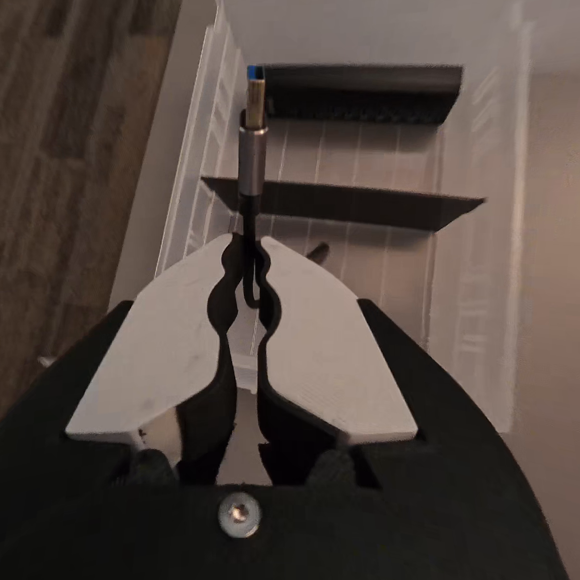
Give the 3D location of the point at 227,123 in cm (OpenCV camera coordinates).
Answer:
(-5.6, -14.5, 29.8)

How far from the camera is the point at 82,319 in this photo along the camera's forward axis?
3.614ft

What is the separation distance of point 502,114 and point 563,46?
0.564 ft

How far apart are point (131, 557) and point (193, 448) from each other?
0.086ft

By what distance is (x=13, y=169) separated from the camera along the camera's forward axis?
119.4 centimetres

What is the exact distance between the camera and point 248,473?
12.19 inches

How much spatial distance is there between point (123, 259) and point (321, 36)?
268 mm

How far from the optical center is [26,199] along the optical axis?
3.852 ft

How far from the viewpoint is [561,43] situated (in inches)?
13.14

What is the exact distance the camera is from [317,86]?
29.4 centimetres

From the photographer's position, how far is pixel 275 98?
12.13 inches

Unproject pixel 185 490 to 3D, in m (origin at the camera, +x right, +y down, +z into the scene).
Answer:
(-0.016, 0.029, 0.054)

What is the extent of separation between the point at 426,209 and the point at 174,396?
25.2 centimetres

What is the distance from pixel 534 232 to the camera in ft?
1.041

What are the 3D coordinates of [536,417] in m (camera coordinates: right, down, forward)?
(0.181, 0.093, 0.301)

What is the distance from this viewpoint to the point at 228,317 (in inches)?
4.05

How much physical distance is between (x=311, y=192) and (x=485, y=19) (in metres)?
0.171
